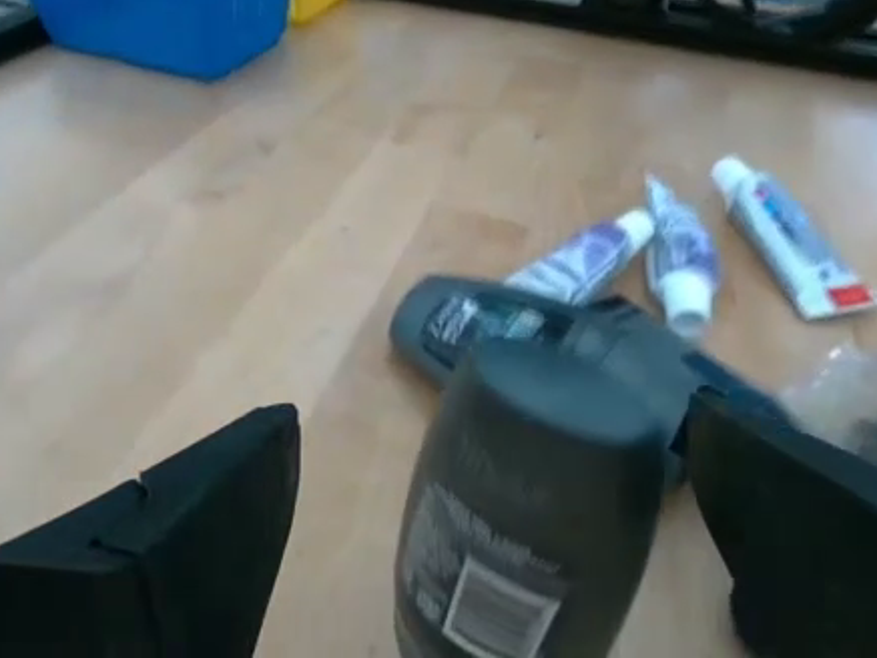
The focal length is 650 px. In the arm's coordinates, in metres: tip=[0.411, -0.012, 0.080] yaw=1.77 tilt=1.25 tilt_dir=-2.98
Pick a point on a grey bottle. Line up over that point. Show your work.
Grey bottle: at (534, 466)
Going straight down, the gripper lands at: (488, 417)
Offset right in the image ~ 0.003 m
Offset up in the image ~ -0.019 m
Image right, in the arm's axes = (cos(yaw), sin(yaw)) = (cos(1.77), sin(1.77)) = (-0.198, 0.980)
Image up, in the arm's axes = (-sin(yaw), cos(yaw)) = (-0.980, -0.198)
Move = offset right * image right + offset up * image up = 0.003 * (-0.198, 0.980) + (-0.019) * (-0.980, -0.198) = (0.018, 0.007) m
Goal = tip + move = (0.411, -0.012) + (0.018, 0.007) = (0.429, -0.005) m
Distance to move = sqrt(0.018**2 + 0.007**2) = 0.019 m
Lined up already (within 0.02 m)? 0.019 < 0.02, so yes
